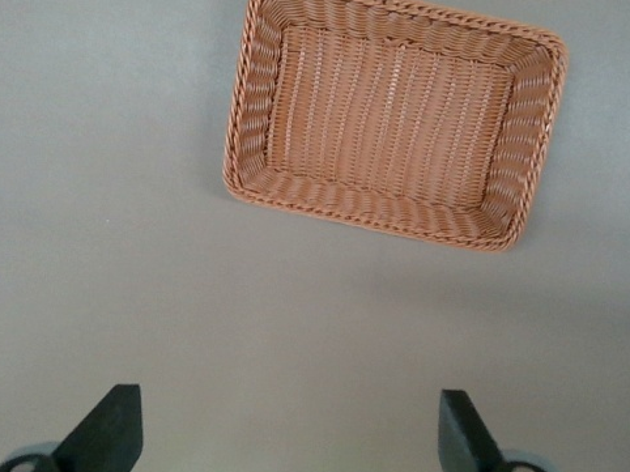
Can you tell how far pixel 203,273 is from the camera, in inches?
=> 26.1 in
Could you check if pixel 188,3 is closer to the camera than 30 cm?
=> No
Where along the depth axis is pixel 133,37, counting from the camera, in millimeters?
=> 600 mm
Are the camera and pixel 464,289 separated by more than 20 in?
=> Yes
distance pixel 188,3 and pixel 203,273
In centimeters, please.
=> 33.1 cm
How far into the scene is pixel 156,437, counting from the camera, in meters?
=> 0.719 m
